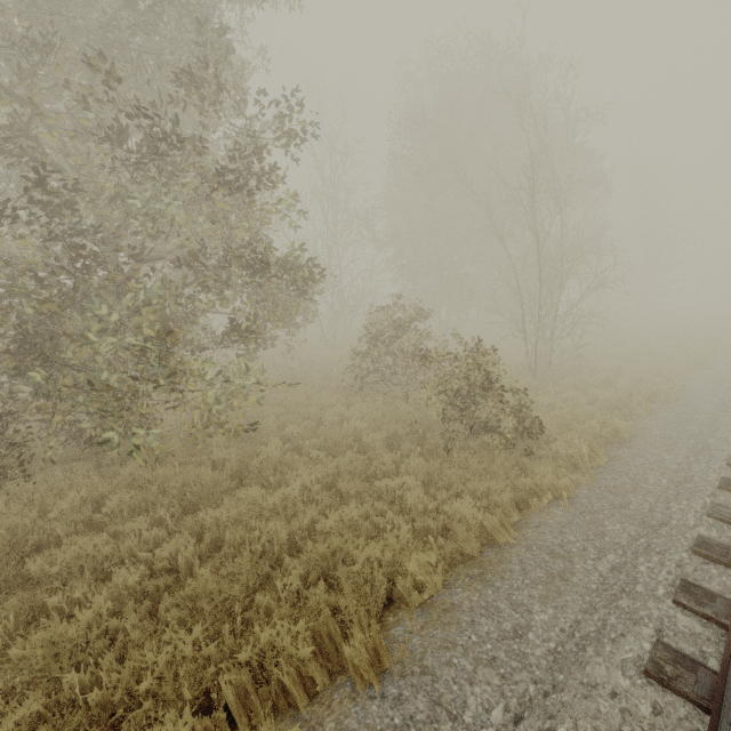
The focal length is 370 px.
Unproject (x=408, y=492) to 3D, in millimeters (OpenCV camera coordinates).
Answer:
(676, 2010, 5770)

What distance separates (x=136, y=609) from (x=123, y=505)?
7.01 ft

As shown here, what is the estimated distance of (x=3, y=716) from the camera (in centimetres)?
321

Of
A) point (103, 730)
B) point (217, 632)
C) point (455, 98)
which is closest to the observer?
point (103, 730)

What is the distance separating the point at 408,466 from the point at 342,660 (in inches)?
144

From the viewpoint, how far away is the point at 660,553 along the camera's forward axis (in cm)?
420

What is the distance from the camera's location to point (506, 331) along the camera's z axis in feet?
78.7

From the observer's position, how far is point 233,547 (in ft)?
17.0

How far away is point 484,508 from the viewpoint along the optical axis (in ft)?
20.4

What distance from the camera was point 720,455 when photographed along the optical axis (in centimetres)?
642

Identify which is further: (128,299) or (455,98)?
(455,98)

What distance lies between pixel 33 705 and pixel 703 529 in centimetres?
720

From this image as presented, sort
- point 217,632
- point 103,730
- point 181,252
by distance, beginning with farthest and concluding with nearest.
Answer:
point 181,252, point 217,632, point 103,730

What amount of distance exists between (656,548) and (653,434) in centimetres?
438

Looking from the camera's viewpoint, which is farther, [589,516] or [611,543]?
[589,516]

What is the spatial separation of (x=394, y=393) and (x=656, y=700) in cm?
845

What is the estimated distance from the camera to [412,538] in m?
5.54

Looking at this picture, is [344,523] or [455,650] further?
[344,523]

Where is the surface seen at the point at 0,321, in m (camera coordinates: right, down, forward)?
(-6.50, -0.78, 6.51)

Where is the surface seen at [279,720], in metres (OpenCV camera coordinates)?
(-0.73, 3.01, 3.10)

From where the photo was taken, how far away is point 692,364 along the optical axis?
1393cm

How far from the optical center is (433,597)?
13.6ft
